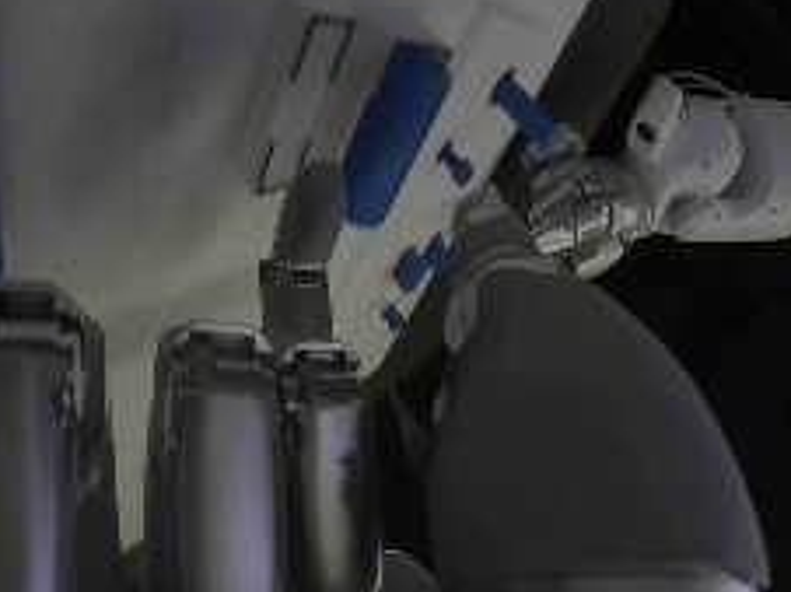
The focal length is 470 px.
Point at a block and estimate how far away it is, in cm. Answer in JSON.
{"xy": [393, 131], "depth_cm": 16.4}
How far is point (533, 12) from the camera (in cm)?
25.2
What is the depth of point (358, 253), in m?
0.277
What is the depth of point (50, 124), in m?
0.096
